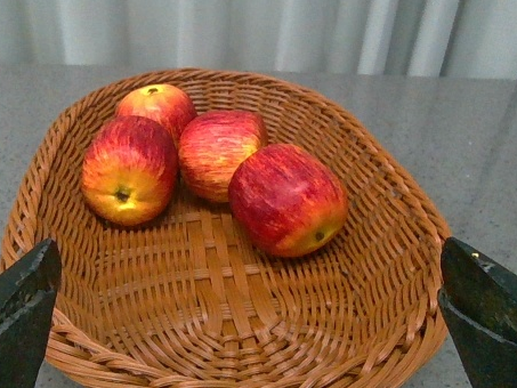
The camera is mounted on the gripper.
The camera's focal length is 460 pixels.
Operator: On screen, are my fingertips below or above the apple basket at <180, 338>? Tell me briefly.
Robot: In the image, the fingertips are above the apple basket at <180, 338>.
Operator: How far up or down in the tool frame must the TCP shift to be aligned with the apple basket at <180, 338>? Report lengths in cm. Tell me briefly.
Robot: You'd move 13.8 centimeters down.
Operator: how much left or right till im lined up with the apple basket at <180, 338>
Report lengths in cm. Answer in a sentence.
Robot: Seen from the wrist camera, the apple basket at <180, 338> is offset from the fingertips by 2.0 centimeters to the left.
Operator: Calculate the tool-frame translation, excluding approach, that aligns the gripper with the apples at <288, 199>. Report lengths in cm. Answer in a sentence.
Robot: It's 4.2 centimeters to the right and 8.8 centimeters down in the gripper's frame.
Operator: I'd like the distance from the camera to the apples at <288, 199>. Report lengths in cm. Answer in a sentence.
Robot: The photo places the apples at <288, 199> at a depth of 26.5 centimeters.
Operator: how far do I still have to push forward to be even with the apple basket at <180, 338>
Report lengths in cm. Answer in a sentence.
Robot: Moving straight along its axis, the tool tip reaches the level of the apple basket at <180, 338> after 8.2 centimeters.
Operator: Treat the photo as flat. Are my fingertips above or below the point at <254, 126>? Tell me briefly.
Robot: The fingertips appear below the point at <254, 126> in the photo.
